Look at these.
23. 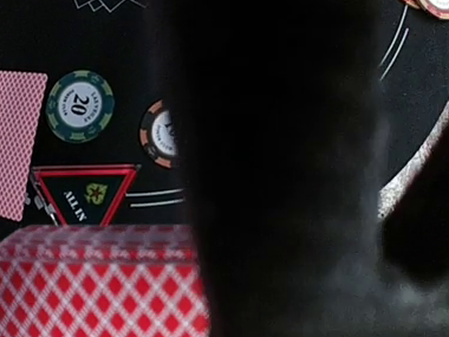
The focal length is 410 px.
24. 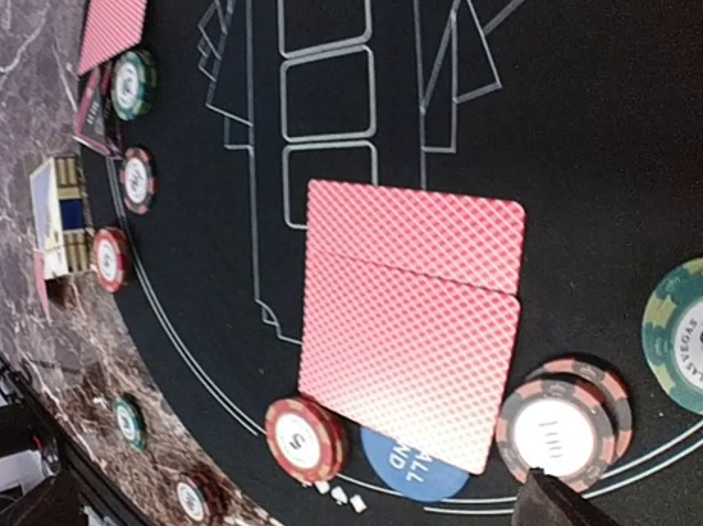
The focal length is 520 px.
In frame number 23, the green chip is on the left.
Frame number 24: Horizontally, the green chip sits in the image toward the left.
